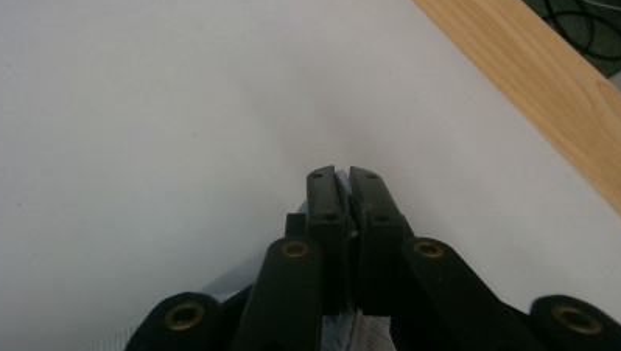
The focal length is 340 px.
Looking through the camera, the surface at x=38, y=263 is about 13 centimetres away.
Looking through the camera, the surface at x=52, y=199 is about 14 centimetres away.
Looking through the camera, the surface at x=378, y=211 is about 8 centimetres away.
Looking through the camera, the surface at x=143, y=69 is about 16 centimetres away.
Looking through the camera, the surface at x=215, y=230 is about 14 centimetres away.
